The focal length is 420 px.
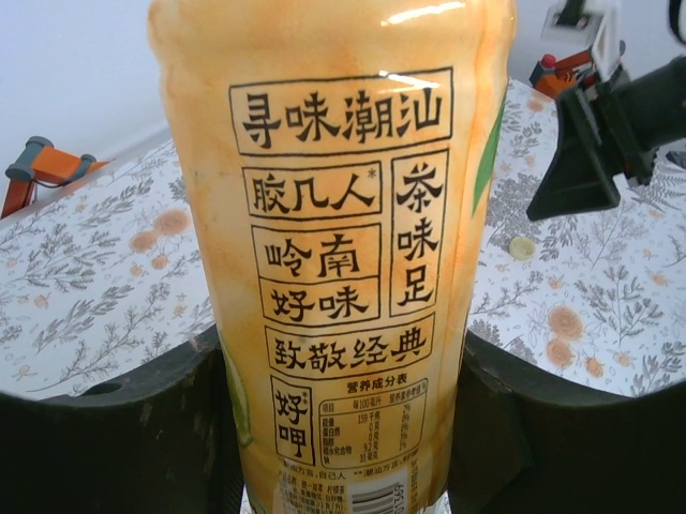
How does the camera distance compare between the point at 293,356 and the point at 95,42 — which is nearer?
the point at 293,356

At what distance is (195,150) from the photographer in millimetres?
64

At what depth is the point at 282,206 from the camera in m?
0.062

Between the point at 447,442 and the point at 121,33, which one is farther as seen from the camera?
the point at 121,33

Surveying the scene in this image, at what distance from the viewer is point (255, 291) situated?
70mm

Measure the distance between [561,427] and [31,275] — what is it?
55.5 centimetres

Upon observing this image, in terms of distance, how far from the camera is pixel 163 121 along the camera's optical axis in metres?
0.628

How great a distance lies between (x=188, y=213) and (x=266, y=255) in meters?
0.500

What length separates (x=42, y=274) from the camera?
468 mm

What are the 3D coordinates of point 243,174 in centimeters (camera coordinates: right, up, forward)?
(-1.4, 1.2, 6.1)

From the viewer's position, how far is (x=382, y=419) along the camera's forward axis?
0.267 ft

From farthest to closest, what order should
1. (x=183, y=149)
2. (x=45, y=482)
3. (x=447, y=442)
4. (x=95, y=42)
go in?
(x=95, y=42) > (x=447, y=442) > (x=183, y=149) > (x=45, y=482)

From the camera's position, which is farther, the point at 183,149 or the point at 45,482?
the point at 183,149

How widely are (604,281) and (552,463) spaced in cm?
54.9

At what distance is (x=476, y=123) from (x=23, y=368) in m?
0.498

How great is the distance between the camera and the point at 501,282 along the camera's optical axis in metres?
0.507

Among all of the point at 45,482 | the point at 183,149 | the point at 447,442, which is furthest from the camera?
the point at 447,442

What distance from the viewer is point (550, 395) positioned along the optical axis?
0.071 metres

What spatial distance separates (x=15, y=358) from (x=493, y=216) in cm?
57.3

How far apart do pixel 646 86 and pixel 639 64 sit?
0.484m

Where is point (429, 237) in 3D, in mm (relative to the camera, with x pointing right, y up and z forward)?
(15, 3, 69)

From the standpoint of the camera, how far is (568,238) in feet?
1.812

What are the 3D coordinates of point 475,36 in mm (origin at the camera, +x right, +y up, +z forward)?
(20, 32, 60)
